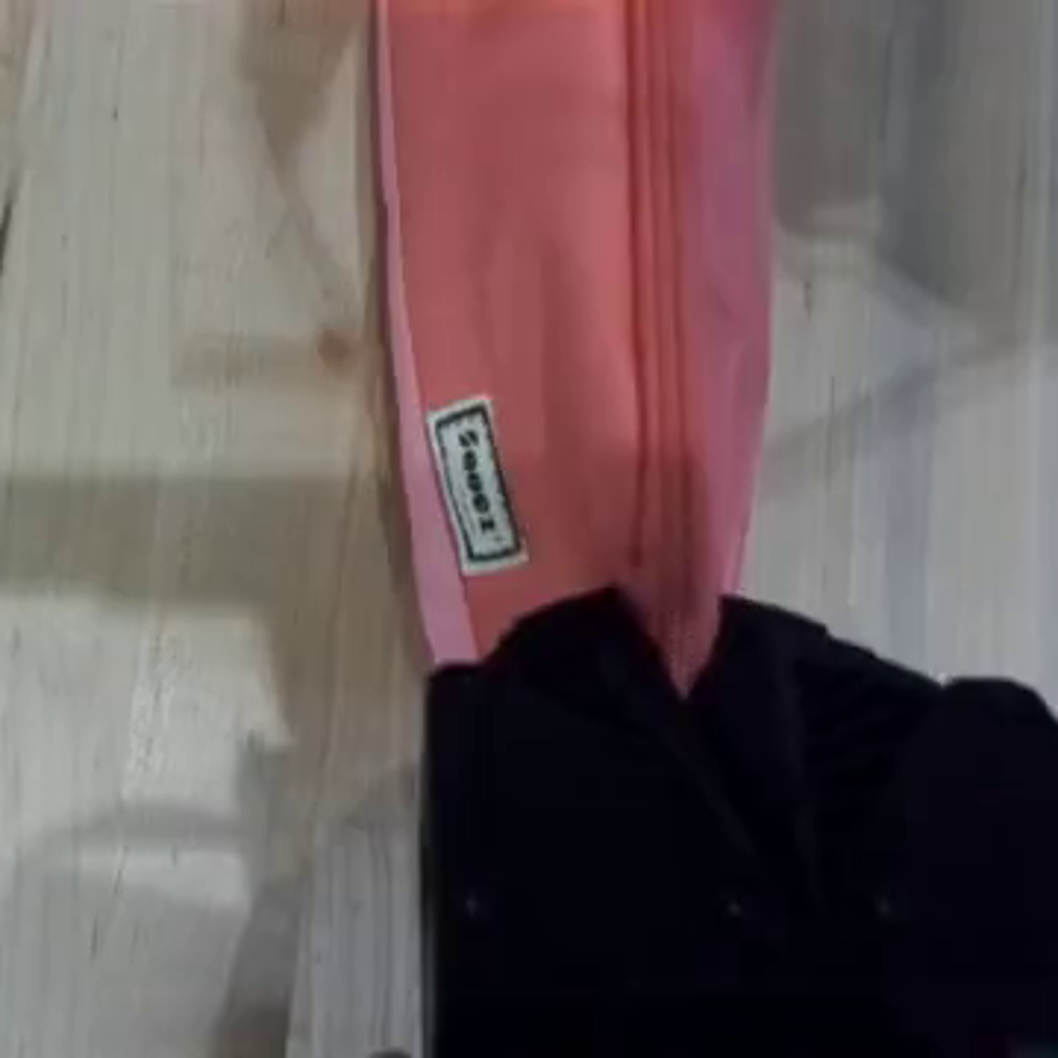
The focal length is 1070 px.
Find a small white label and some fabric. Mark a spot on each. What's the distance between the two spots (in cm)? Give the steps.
Small white label: at (492, 553), depth ≈ 20.7 cm
Fabric: at (571, 107), depth ≈ 19.1 cm
Difference in the image plane ≈ 8.1 cm
Depth difference = 20.7 - 19.1 = 1.6 cm
Straight-line distance = sqrt(difference in the image plane^2 + depth difference^2) = sqrt(8.1^2 + 1.6^2) = 8.3 cm
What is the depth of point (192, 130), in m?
0.272
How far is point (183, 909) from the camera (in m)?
0.256
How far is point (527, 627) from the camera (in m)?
0.171
